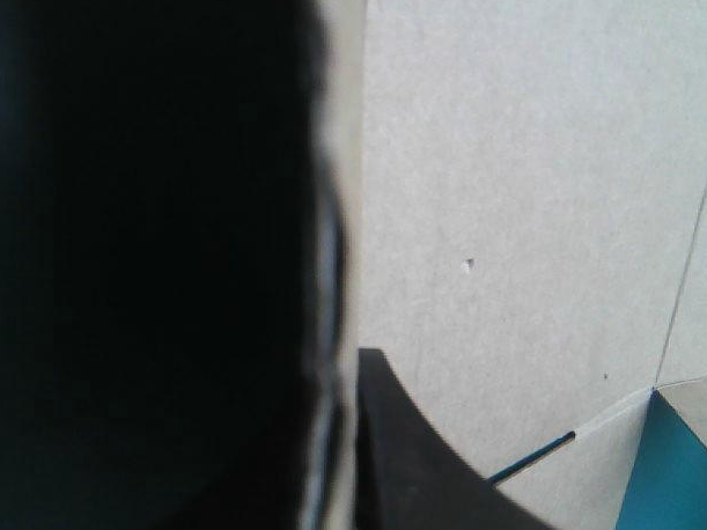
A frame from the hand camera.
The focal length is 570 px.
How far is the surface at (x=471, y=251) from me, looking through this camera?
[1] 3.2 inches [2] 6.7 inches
[2]
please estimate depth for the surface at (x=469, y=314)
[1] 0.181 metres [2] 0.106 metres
[1]
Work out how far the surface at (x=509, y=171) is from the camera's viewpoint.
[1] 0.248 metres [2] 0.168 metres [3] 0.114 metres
[2]
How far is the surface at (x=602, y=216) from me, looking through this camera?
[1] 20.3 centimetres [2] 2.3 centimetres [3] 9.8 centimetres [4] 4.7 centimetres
[1]
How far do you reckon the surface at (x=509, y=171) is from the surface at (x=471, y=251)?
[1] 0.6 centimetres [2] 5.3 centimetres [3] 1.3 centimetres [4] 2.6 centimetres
[4]
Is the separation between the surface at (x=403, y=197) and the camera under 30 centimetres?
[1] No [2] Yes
[2]
